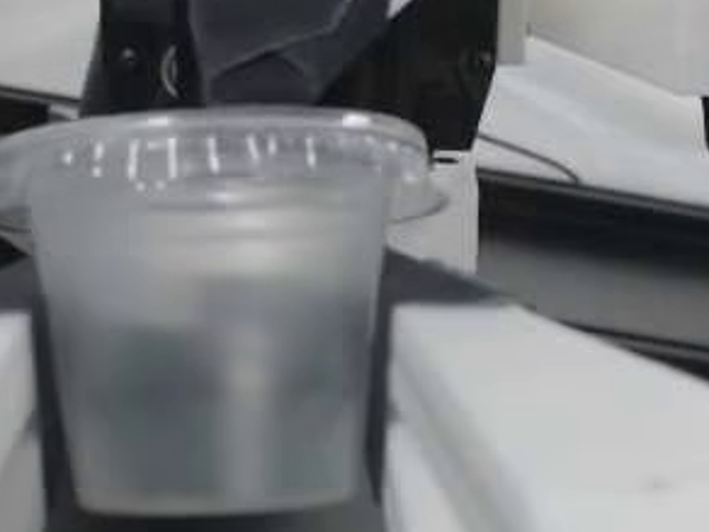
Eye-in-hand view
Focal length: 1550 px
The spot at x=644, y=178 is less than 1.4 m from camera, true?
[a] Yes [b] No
a
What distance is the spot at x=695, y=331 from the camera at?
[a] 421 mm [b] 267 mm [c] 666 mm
c
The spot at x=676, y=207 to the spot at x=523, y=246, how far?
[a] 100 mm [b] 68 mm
a
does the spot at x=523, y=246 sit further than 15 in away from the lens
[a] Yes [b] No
a
